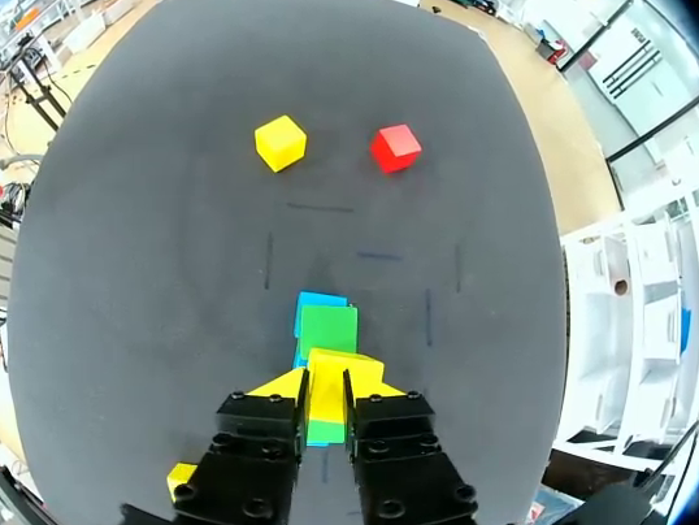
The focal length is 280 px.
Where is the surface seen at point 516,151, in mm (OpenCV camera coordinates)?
(223, -149, 295)

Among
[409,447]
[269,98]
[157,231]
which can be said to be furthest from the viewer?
[269,98]

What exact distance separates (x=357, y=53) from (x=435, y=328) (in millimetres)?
329

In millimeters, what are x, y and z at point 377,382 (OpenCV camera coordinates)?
(11, 45, 96)

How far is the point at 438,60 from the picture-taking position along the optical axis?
12.11 inches

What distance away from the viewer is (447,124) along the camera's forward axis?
0.274 meters

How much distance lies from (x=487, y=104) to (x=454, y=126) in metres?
0.105

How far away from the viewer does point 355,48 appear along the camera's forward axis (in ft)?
0.907

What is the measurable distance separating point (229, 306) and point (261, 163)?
0.398ft

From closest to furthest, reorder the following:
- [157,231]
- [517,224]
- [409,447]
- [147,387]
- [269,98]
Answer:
[409,447], [147,387], [157,231], [269,98], [517,224]

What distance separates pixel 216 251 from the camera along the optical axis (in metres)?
0.191

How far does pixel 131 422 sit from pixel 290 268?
19.4 centimetres

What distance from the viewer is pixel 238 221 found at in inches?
7.87

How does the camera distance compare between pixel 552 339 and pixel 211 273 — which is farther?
pixel 552 339

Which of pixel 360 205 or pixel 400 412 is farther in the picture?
pixel 360 205

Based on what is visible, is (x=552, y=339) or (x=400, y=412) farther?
(x=552, y=339)

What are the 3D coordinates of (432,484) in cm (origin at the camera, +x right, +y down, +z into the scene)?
(2.1, 5.4, 4.8)

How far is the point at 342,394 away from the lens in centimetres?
9.7

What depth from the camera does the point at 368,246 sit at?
0.719ft

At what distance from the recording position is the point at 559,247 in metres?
0.278

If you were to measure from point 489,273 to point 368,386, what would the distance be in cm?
20.0

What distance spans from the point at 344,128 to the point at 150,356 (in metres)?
0.262

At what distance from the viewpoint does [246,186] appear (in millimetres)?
207
